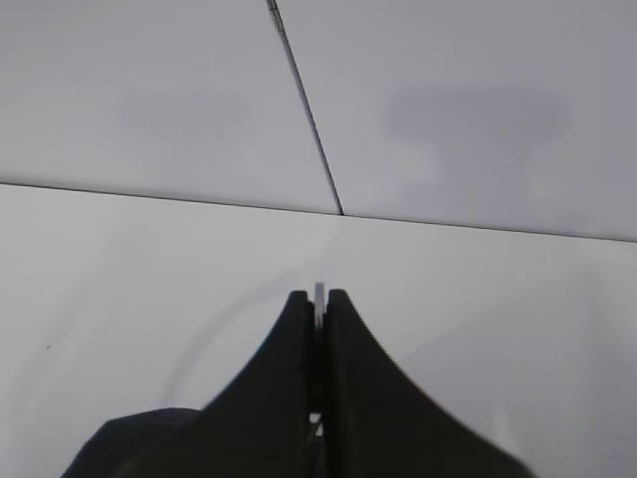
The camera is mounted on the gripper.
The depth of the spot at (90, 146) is 39.5 centimetres.
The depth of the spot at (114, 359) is 34.8 centimetres.
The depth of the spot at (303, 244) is 37.0 centimetres.
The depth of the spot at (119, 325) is 36.4 centimetres.
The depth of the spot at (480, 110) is 25.5 centimetres.
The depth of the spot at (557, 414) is 26.4 centimetres.
